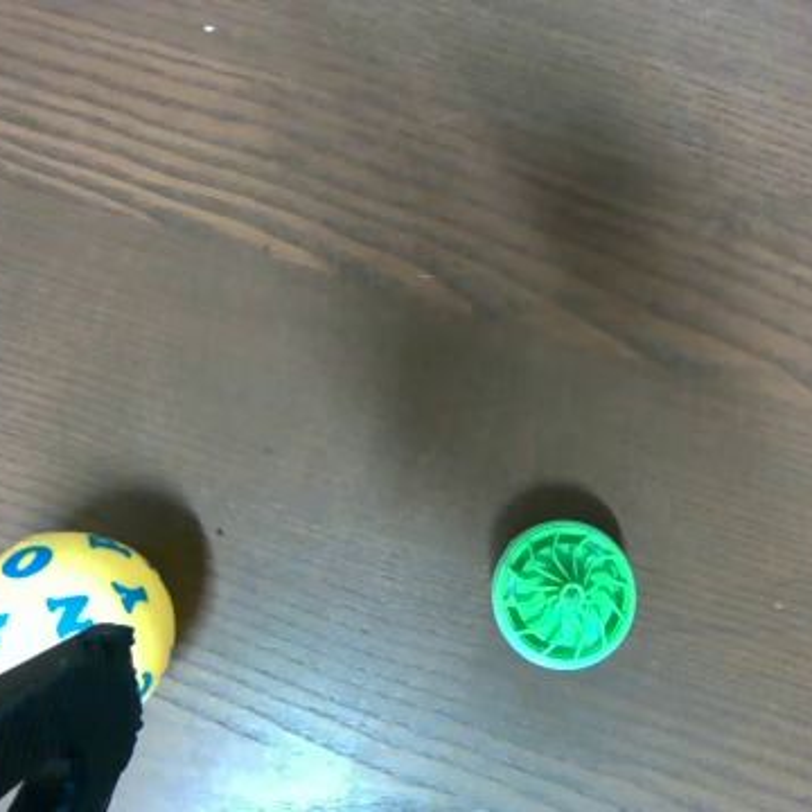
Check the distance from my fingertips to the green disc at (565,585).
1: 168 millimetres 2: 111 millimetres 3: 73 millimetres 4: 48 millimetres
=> 1
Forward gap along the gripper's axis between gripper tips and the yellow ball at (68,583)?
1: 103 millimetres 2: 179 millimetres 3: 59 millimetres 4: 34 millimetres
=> 1
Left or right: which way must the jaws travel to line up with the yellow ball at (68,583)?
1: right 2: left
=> 2
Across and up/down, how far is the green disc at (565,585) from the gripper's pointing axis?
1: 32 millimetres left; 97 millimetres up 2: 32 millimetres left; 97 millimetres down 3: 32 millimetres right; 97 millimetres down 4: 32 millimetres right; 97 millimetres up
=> 3
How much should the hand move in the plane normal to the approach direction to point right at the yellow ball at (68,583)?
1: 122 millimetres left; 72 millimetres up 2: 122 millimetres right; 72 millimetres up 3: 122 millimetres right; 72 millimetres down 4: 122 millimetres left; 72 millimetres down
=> 4
